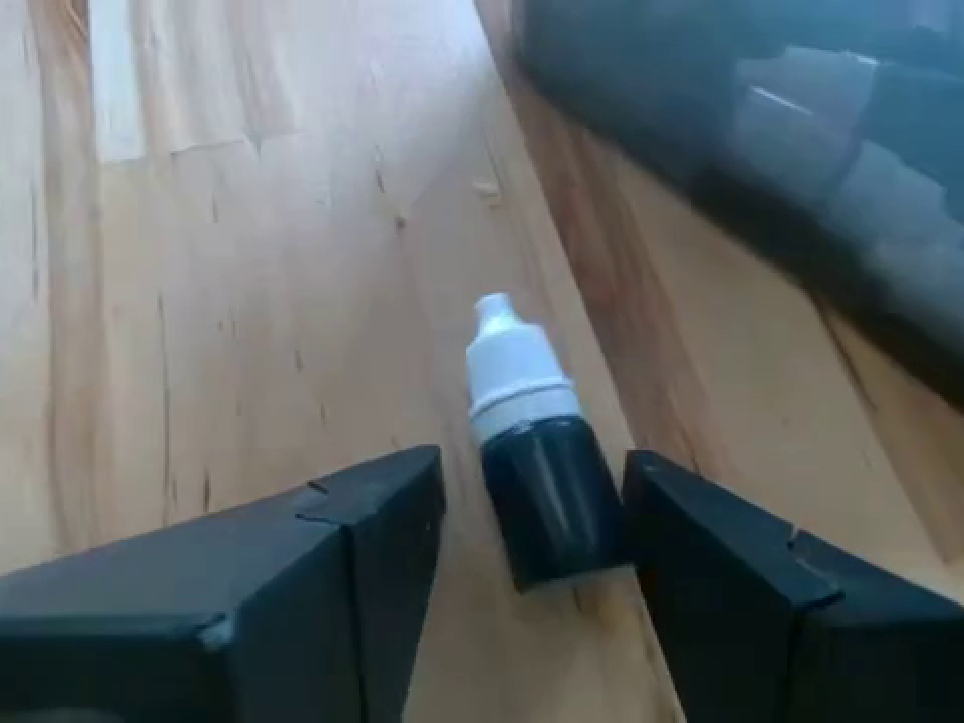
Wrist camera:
Question: Quick question: up or down in the image to get the gripper closer to the white cap at (521, 388)? Return JSON.
Answer: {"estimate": "up"}

Question: For the tiny dark white-capped squeeze bottle at (549, 478) to reach the location of the white cap at (521, 388), what distances along the camera's left/right, up/down and forward/back are needed? In mm, please. Use signs: + is left and up and forward. Return JSON.
Answer: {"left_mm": 4, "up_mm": 13, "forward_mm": 6}

